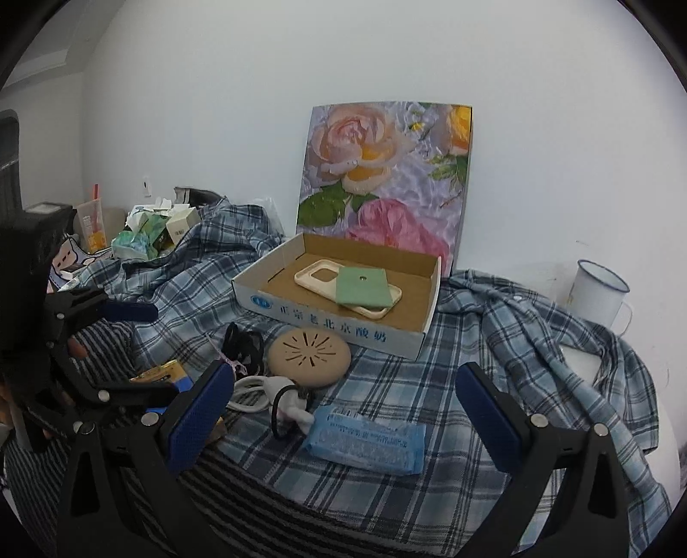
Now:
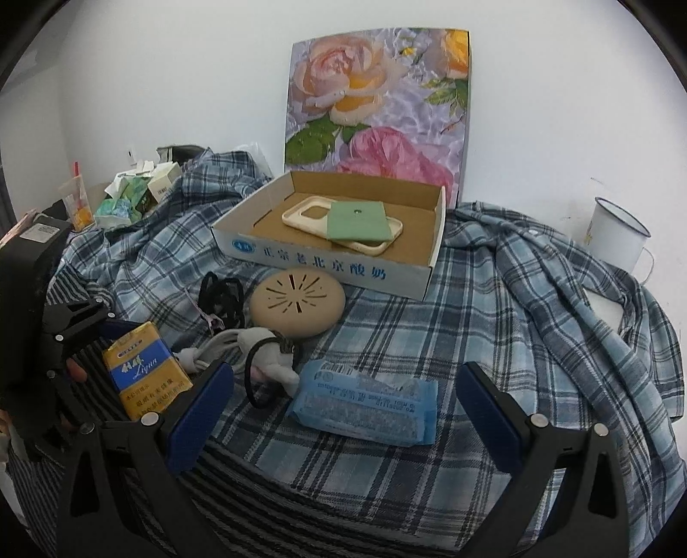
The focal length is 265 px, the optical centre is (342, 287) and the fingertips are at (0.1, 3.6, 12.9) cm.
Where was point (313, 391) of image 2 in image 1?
[326, 429]
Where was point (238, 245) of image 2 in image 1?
[257, 301]
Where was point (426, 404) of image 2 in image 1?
[416, 443]
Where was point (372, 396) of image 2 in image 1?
[373, 434]
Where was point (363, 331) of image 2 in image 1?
[365, 384]
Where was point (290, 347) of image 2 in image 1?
[305, 394]
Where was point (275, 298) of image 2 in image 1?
[291, 352]
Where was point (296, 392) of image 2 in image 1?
[311, 430]
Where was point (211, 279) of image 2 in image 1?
[233, 329]
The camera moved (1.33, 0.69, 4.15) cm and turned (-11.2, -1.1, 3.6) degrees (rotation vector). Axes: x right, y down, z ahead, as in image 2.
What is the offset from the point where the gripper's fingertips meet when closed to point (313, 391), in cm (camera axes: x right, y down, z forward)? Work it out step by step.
Match in image 1: (326, 429)
Lens distortion: large, but it mostly cancels out here
With the camera's turn undone = (326, 429) rotated by (11.2, 1.1, -3.6) degrees = (339, 368)
Disparity in x = 339 − 313 = 26 px
Pixels from centre = 339 − 342 = -3 px
Depth = (focal length × move right − pixels from centre × move ahead) / disparity = (265 × 1.33 − (-3) × 4.15) / 26 = (352.45 − (-12.45)) / 26 = 364.9 / 26 = 14.0 cm
Right of the camera ≈ -1.7 cm
Down from the camera ≈ 5.9 cm
Offset = (right, down, depth) − fingertips = (-1.7, 5.9, 14.0) − (0.1, 3.6, 12.9) = (-1.8, 2.3, 1.1) cm
Between the fingers? no
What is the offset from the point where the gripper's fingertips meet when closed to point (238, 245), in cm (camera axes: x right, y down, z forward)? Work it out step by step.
Match in image 1: (257, 301)
Lens distortion: too large to triangulate
Depth by eye ≈ 26.6 cm
Right of the camera ≈ -11.1 cm
Down from the camera ≈ -4.4 cm
Offset = (right, down, depth) − fingertips = (-11.1, -4.4, 26.6) − (0.1, 3.6, 12.9) = (-11.2, -8.0, 13.7) cm
Between the fingers? no
